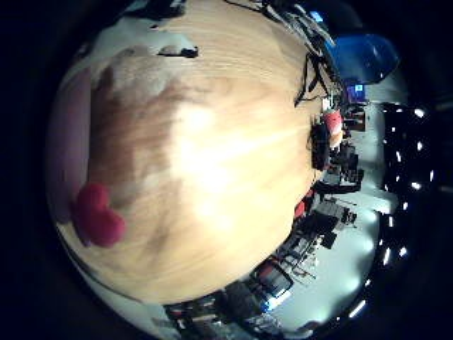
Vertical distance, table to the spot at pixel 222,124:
0 inches.
